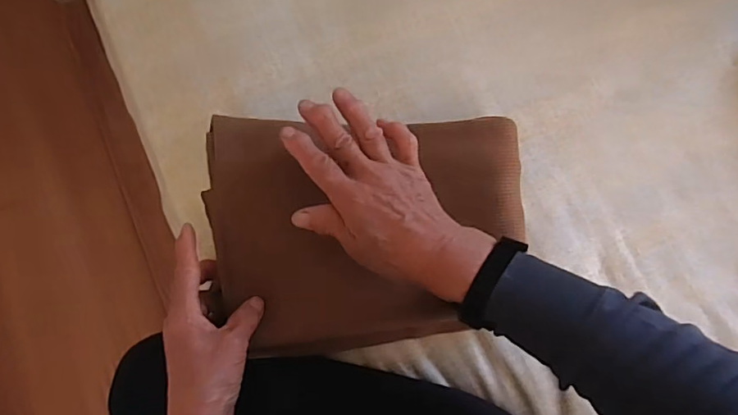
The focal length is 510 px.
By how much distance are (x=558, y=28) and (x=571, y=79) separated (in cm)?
5.8

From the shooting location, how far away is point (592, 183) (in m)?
0.528

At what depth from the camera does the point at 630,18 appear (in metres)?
0.546

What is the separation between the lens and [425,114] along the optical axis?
52.2 centimetres

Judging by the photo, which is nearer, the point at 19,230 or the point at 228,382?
the point at 228,382

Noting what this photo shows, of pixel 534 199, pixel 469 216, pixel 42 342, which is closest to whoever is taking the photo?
pixel 469 216

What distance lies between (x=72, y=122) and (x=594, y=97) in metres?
0.954

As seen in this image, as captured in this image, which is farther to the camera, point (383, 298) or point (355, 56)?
point (355, 56)

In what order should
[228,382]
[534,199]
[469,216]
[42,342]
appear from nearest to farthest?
[228,382] < [469,216] < [534,199] < [42,342]

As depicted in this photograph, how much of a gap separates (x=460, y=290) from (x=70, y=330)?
3.046ft

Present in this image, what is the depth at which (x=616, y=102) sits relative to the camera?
1.765 feet

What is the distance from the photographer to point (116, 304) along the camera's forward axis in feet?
3.356

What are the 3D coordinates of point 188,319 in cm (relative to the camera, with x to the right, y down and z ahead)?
(-15.1, 9.3, 42.3)

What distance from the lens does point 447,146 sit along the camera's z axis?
481 mm

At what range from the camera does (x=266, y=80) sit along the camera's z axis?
1.683 feet

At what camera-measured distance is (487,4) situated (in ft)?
1.774

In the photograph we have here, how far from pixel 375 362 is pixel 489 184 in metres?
0.205

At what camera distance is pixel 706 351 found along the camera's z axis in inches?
12.31

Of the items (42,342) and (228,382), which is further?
(42,342)

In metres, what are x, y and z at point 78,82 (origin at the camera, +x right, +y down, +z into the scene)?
(-0.573, -0.246, 1.001)

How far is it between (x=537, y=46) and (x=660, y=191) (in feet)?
0.654

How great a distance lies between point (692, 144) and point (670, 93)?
0.193 feet

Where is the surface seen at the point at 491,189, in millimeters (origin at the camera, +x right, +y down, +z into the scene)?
(113, -16, 468)
